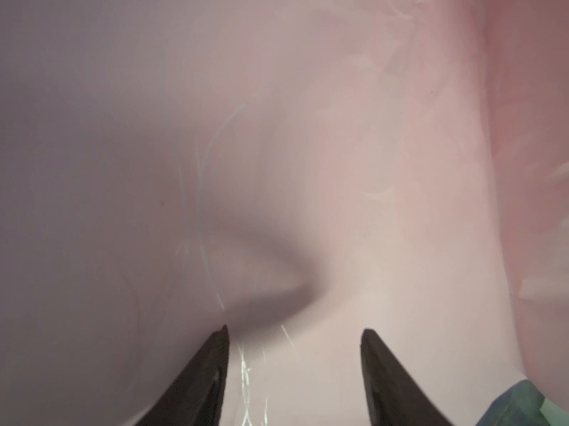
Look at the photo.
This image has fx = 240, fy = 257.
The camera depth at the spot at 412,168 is 13.2 centimetres.
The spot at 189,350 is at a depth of 9.2 centimetres.
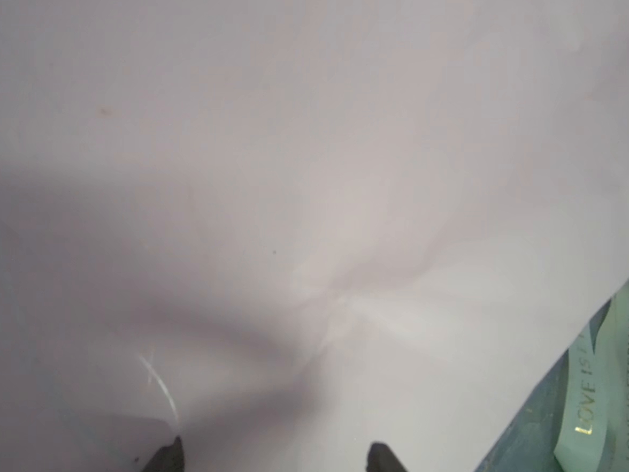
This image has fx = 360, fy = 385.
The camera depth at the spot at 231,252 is 9.5 centimetres.
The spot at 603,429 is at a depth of 27.7 centimetres.
